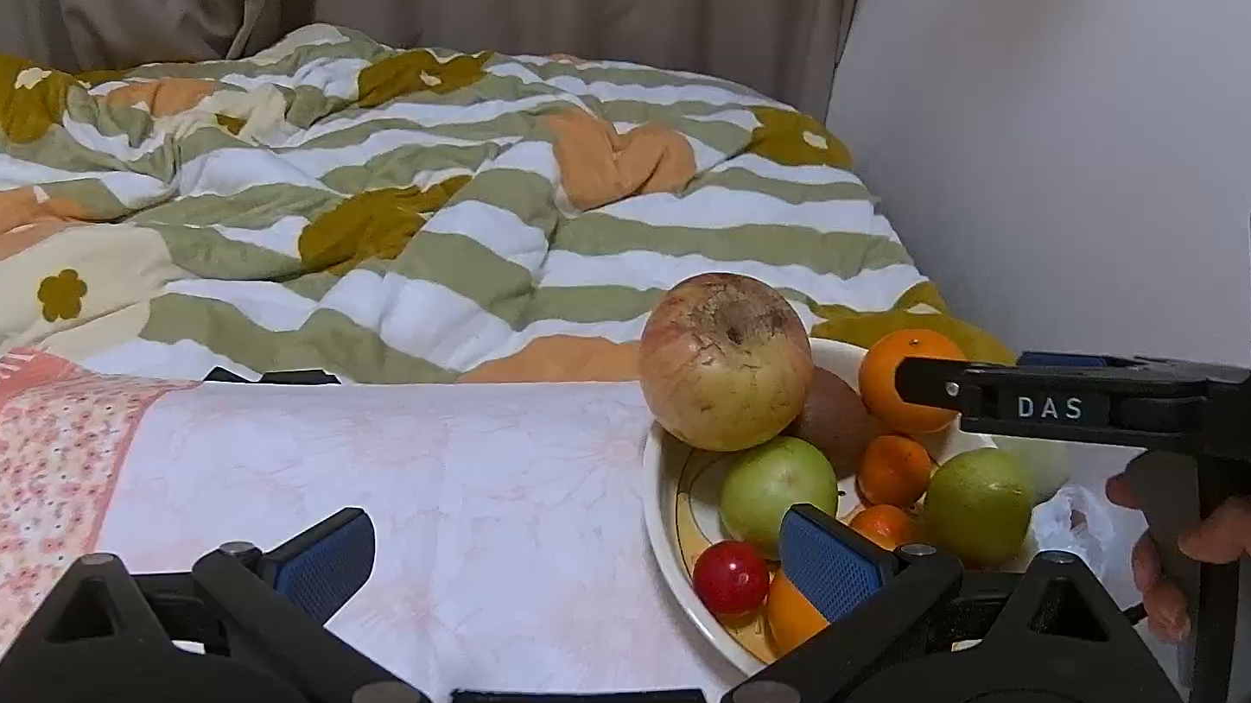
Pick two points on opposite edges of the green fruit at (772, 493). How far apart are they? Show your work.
Actual size ≈ 5.1 cm
Edge pixels: (725, 528), (825, 456)
Size in the image = √((825 - 725)² + (528 - 456)²) = 123 px
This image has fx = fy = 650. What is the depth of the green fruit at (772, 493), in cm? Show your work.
Distance = focal length · actual size / size in the image = 650 · 5.1 / 123 = 27.0 cm
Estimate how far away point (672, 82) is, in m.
1.103
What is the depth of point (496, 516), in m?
0.276
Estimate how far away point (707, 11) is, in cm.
123.1
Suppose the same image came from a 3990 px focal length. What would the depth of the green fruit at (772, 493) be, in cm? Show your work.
Distance = focal length · actual size / size in the image = 3990 · 5.1 / 123 = 165.4 cm
